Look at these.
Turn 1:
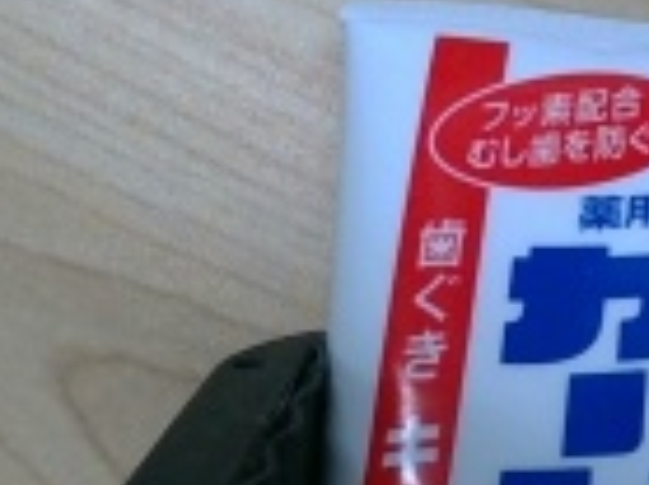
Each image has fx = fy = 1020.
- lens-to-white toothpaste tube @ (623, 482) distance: 7.5 cm
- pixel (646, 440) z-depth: 7.6 cm
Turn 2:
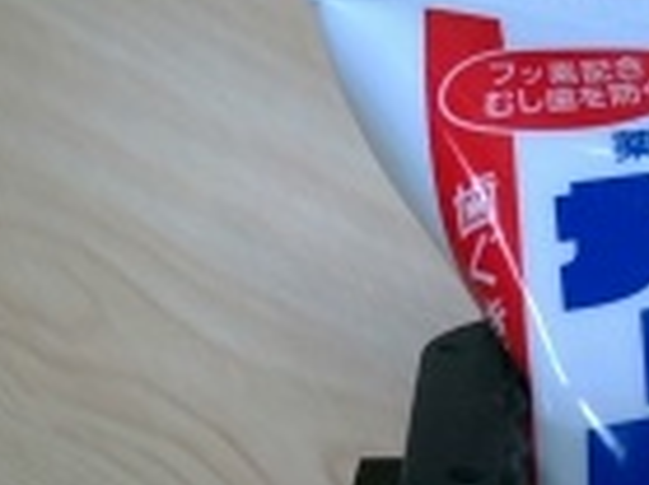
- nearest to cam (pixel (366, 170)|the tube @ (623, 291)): the tube @ (623, 291)
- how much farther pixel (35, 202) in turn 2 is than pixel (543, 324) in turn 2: 12.9 cm
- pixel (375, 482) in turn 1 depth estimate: 8.0 cm
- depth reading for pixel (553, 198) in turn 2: 8.7 cm
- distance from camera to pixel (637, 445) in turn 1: 7.6 cm
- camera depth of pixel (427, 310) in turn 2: 18.0 cm
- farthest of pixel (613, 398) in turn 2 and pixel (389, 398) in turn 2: pixel (389, 398) in turn 2
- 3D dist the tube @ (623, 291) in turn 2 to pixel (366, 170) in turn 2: 11.3 cm
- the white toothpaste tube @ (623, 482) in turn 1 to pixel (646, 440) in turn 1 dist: 0.4 cm
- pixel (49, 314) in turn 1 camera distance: 12.1 cm
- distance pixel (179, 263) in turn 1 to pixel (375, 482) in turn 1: 4.6 cm
